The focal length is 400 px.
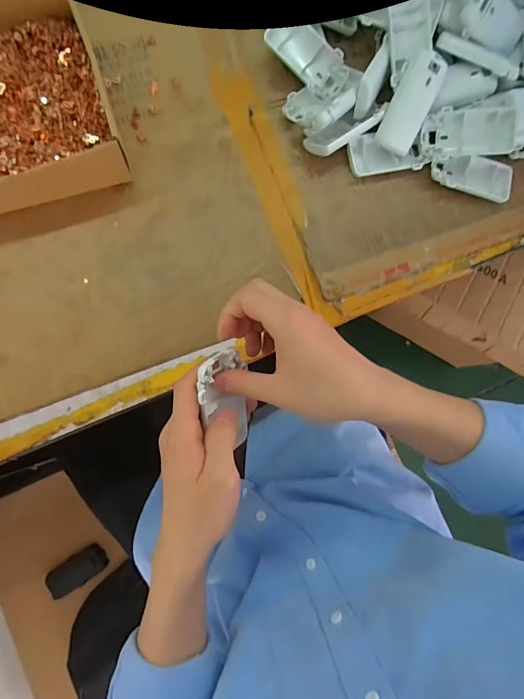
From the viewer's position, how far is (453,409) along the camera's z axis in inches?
11.96

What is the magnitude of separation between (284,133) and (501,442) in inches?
14.64

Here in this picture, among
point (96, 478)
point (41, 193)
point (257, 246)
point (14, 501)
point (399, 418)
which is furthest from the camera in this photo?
point (14, 501)

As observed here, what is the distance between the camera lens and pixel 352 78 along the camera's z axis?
42.6 centimetres

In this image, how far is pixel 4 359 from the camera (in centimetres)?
39.9

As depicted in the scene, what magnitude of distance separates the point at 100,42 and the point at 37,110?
0.11m

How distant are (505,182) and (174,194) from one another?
0.37 metres

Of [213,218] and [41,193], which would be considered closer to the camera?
[41,193]

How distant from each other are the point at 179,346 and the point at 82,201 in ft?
0.60

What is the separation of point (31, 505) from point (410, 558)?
70.4 cm

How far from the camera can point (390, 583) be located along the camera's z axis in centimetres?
34.0

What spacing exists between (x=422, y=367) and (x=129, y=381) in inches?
38.67

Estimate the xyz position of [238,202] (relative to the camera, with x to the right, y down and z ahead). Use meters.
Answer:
(-0.025, -0.158, 0.426)

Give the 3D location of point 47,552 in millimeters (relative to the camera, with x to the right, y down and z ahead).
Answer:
(-400, 379, 740)

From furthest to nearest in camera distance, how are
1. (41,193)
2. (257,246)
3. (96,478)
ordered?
(96,478), (257,246), (41,193)

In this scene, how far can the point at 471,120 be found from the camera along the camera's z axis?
0.42 metres

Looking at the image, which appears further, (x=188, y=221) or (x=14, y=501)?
(x=14, y=501)

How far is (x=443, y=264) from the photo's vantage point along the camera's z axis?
445mm

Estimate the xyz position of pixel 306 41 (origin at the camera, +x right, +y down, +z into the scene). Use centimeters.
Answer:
(4.8, -32.8, 42.2)

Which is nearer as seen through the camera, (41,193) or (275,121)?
(41,193)

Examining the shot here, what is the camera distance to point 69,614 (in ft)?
2.34

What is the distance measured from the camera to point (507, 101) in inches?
16.53

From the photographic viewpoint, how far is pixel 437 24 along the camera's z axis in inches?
16.31
